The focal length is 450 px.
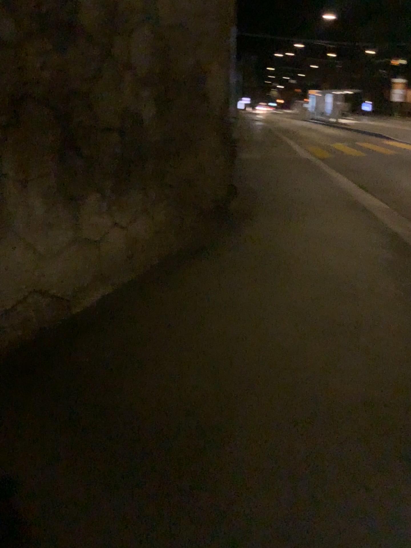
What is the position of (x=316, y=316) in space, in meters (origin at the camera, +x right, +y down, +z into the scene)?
(0.81, 0.35, 3.26)

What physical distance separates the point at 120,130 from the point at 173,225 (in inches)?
51.6

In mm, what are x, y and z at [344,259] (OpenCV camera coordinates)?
(1390, -89, 4500)

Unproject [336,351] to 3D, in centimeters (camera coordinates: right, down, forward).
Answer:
(82, 52, 283)

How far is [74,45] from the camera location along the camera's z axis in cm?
286

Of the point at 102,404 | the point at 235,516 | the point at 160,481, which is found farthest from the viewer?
the point at 102,404

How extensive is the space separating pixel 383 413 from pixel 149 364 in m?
1.27

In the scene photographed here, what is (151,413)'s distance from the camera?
2.21m

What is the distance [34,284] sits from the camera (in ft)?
9.17

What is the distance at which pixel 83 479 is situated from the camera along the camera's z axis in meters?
1.81

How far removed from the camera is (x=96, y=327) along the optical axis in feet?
9.91

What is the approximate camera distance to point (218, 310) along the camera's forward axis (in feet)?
10.9

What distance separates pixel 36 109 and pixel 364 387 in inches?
95.7

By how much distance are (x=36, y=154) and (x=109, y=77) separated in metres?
0.90

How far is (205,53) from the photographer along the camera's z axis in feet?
14.8

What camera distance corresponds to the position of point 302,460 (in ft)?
6.42

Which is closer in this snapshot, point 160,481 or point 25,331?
point 160,481

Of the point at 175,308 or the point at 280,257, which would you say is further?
the point at 280,257

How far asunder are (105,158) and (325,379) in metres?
2.10

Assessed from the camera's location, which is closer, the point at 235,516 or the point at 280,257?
the point at 235,516

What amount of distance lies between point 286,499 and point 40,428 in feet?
3.72

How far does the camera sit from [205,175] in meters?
4.88

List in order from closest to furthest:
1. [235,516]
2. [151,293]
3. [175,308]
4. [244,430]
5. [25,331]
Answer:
[235,516] → [244,430] → [25,331] → [175,308] → [151,293]
